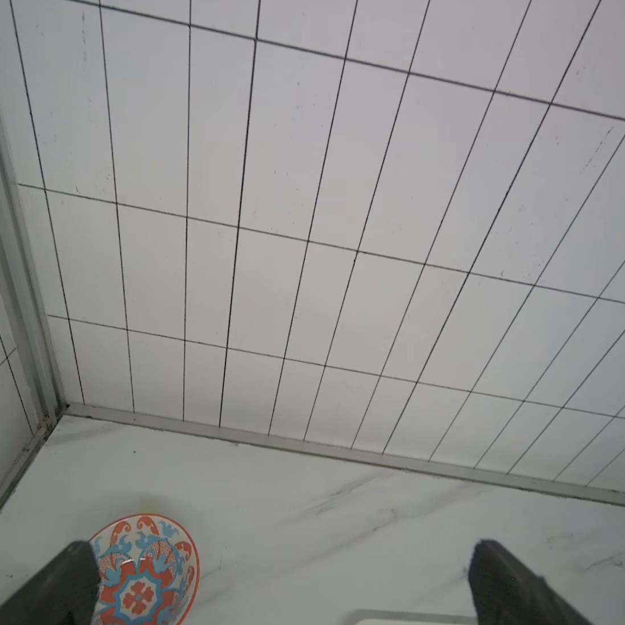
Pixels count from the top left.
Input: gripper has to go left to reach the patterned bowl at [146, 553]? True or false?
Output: true
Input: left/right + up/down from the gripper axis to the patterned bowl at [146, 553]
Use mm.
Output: 135 left; 286 down
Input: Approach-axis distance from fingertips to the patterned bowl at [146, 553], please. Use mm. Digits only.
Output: 206
